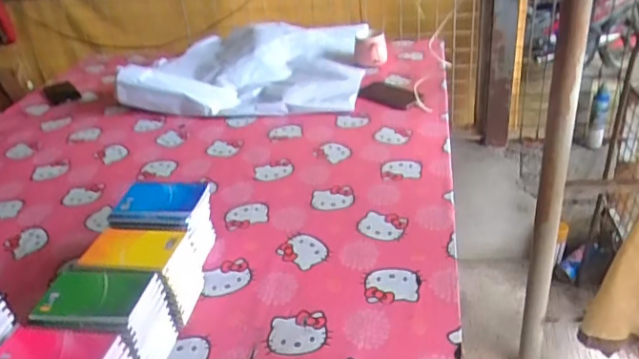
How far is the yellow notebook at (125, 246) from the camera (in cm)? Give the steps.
Edge pixels: (77, 264), (186, 231)
True size ≈ 15.9 cm
Apparent size = √((186 − 77)² + (264 − 231)²) = 114 px
Focal length ≈ 540 px
Depth = focal length × true size ÷ apparent size = 540 × 15.9 ÷ 114 = 75.3 cm
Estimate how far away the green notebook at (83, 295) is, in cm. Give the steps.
Edge pixels: (28, 322), (153, 274)
True size ≈ 16.2 cm
Apparent size = √((153 − 28)² + (322 − 274)²) = 134 px
Depth = focal length × true size ÷ apparent size = 540 × 16.2 ÷ 134 = 65.3 cm
